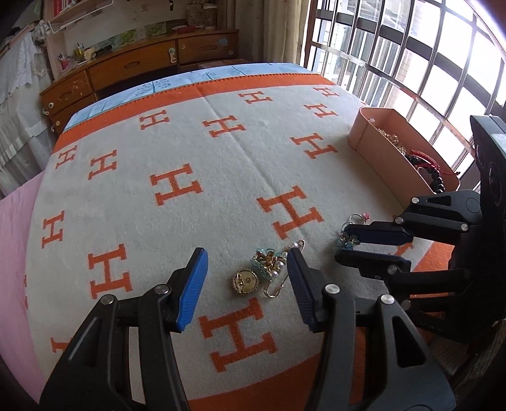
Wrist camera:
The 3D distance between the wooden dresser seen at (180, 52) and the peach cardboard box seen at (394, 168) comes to 42 inches.
